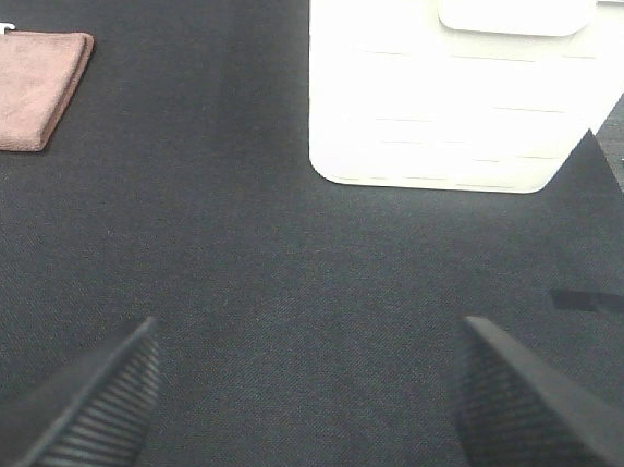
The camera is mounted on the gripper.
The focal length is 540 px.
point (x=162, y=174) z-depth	47 cm
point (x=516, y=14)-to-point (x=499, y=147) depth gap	11 cm
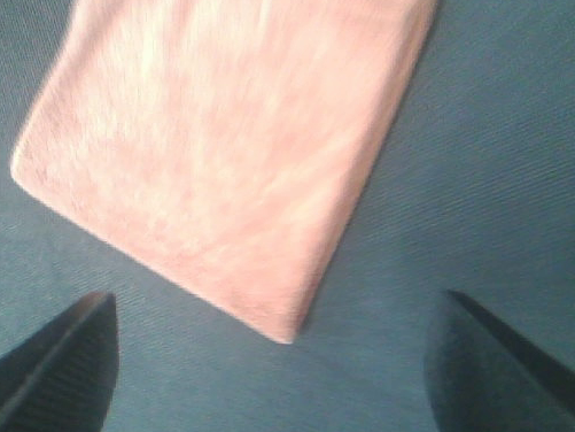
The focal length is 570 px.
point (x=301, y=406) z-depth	27 cm
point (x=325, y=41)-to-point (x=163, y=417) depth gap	5 cm
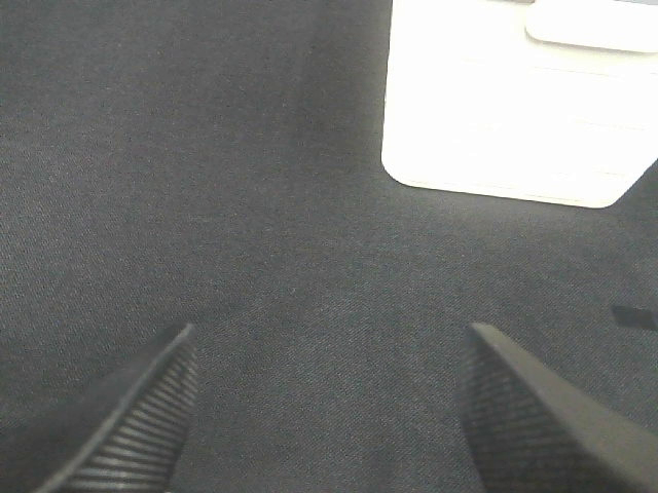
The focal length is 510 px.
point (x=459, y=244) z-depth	44 cm
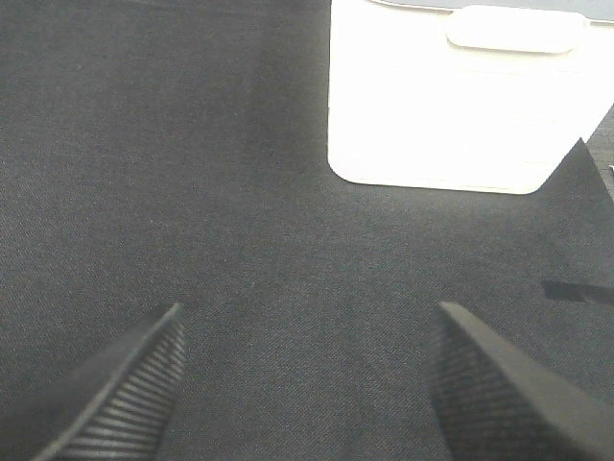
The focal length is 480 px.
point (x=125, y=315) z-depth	38 cm
